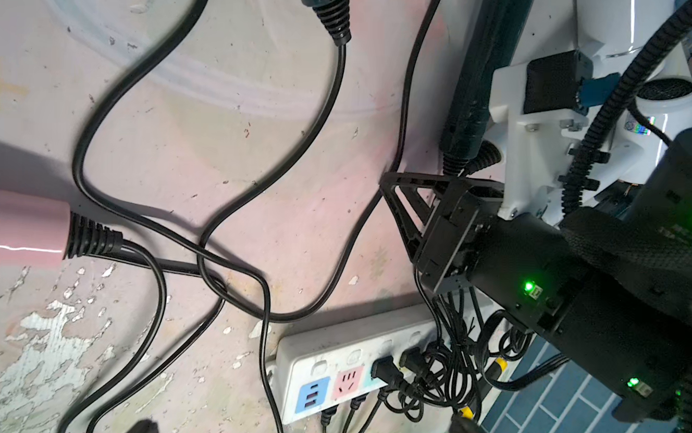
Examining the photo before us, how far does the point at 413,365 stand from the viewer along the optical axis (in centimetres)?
38.6

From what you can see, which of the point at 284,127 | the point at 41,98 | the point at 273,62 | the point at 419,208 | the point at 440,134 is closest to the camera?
the point at 41,98

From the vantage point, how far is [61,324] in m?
0.20

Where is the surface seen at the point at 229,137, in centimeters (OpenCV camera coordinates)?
(-7.7, -4.7, 21.9)

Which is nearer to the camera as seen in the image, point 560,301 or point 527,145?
point 560,301

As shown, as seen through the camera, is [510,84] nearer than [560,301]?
No

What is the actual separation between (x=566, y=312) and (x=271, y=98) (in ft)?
0.64

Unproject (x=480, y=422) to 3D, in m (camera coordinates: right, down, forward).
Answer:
(0.294, 0.429, 0.809)

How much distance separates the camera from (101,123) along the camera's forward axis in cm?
17.5

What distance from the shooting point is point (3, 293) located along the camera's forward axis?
0.578 feet

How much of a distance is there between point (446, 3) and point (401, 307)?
28.2 centimetres

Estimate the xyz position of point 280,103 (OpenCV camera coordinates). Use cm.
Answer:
(-4.5, -7.0, 23.1)

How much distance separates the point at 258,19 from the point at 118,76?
8.4cm

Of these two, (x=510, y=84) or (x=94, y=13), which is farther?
(x=510, y=84)

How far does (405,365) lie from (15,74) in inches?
15.39

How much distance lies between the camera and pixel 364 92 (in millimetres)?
267

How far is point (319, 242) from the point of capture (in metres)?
0.30

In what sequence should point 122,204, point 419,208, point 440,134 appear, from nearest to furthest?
point 122,204
point 419,208
point 440,134

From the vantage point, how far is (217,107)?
20.8 cm

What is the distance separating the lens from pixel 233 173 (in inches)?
9.06

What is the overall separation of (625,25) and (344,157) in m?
0.27

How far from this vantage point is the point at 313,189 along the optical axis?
274mm

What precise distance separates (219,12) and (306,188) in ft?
0.41
